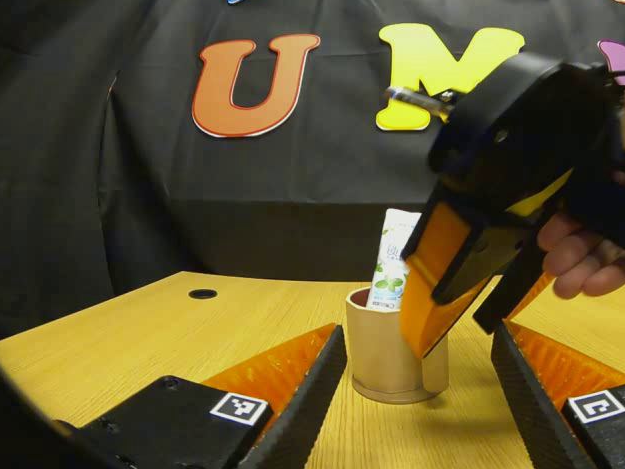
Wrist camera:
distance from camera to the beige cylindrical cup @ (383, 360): 22.4 cm
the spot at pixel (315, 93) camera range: 59.6 cm
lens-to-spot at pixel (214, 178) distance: 62.8 cm
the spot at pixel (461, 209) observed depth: 11.7 cm
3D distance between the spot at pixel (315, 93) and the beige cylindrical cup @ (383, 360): 57.0 cm
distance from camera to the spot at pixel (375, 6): 55.5 cm
